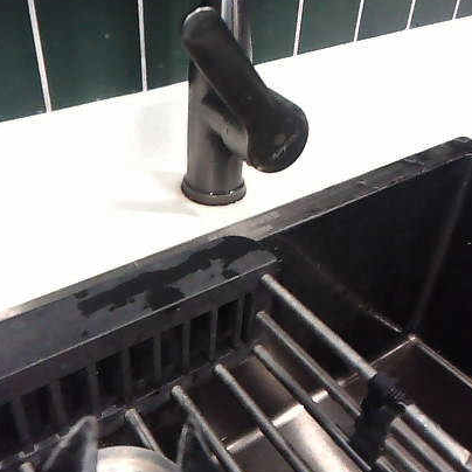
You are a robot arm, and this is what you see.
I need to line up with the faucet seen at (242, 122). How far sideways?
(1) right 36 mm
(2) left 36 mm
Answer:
(1)
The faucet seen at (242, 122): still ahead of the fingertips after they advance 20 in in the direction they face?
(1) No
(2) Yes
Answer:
(1)
